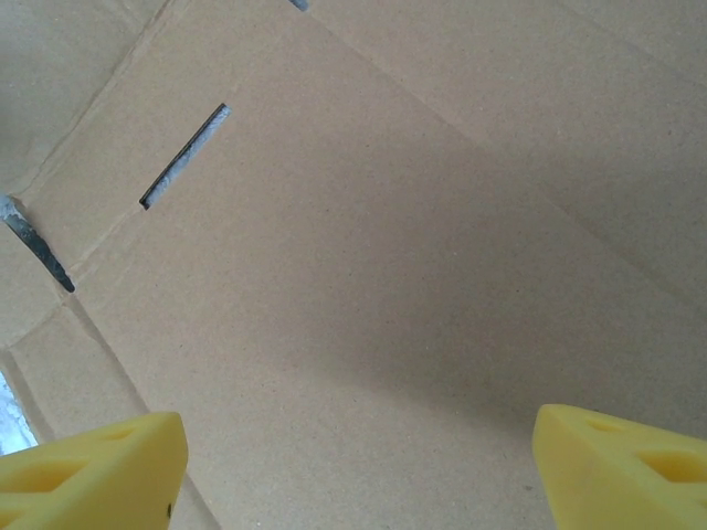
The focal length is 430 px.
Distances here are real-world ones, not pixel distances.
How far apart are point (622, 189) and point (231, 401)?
0.502 ft

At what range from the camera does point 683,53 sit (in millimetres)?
130

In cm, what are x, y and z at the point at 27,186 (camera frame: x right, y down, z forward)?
(-17.3, -4.2, 22.6)

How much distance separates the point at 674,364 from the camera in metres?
0.119

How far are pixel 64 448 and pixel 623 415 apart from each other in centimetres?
13.6

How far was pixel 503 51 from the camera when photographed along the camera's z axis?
149mm

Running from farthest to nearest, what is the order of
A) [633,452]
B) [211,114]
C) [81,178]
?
[81,178] → [211,114] → [633,452]

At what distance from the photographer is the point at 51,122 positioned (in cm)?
22.6

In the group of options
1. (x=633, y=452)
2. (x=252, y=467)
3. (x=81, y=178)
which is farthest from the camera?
(x=81, y=178)

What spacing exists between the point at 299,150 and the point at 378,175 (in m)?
0.035

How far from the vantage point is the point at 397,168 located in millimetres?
156

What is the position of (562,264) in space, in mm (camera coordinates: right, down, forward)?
(64, 0, 133)

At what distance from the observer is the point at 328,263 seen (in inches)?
6.25

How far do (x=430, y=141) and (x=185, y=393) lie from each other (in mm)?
136

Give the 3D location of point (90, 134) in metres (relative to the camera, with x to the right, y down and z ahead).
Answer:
(-0.133, -0.066, 0.215)

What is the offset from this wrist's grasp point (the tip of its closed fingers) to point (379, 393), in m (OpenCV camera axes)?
(0.007, 0.008, 0.053)

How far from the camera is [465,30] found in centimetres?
15.5

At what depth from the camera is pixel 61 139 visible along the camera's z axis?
222 mm

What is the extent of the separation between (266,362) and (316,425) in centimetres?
3.0

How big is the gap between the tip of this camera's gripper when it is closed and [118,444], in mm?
46

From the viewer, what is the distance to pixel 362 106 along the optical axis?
6.47 inches

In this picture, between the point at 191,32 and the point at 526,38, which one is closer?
the point at 526,38

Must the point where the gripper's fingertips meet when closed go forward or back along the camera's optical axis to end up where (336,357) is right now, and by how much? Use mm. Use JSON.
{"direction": "forward", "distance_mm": 60}

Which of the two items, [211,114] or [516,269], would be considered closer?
[516,269]

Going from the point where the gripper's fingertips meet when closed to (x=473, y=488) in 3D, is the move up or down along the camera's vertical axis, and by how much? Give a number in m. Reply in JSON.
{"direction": "down", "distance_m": 0.033}

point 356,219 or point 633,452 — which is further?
point 356,219

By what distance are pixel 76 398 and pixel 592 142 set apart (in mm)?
229
